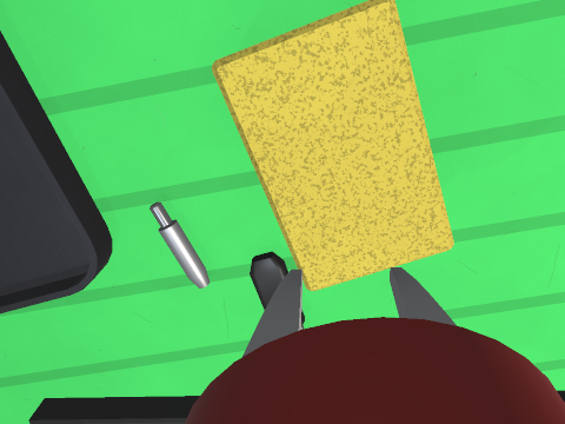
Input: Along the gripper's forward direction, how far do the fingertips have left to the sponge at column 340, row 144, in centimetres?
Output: ~0.8 cm
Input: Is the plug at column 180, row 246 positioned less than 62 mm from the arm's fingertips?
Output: no
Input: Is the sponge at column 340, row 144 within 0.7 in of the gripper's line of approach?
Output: no
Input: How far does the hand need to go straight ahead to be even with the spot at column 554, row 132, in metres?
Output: ~0.049 m
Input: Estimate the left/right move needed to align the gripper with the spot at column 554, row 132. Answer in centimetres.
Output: right: 9.0 cm
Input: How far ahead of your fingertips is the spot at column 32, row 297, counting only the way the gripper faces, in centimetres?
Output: ~3.3 cm
